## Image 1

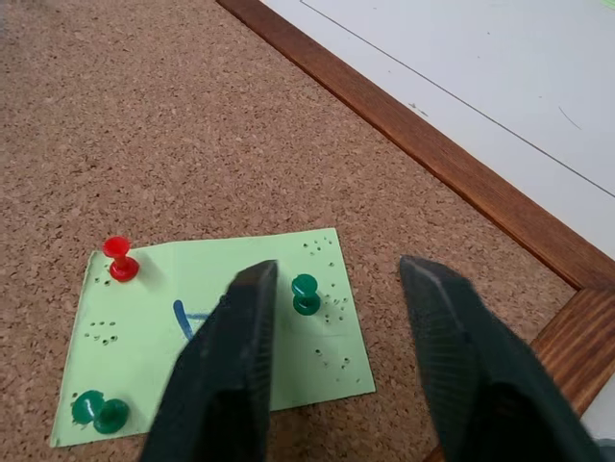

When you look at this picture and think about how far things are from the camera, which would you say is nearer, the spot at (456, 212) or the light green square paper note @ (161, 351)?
The light green square paper note @ (161, 351).
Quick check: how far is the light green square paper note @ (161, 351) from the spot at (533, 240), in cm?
Around 12.1 cm.
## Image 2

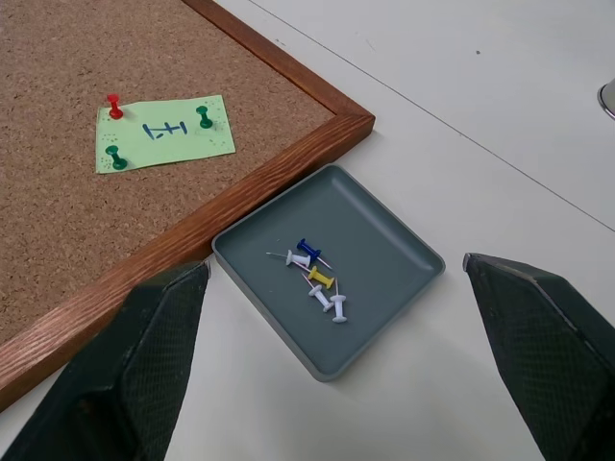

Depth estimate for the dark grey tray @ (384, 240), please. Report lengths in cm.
Around 22.1 cm.
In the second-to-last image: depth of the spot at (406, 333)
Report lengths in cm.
Around 10.6 cm.
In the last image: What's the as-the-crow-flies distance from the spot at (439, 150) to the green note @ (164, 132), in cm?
Around 18.9 cm.
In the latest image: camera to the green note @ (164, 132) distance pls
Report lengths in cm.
Around 22.6 cm.
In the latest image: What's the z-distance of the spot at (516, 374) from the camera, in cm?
Around 7.8 cm.
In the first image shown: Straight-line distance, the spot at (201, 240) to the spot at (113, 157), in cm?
Around 5.0 cm.
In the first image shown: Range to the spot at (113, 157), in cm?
Around 13.5 cm.
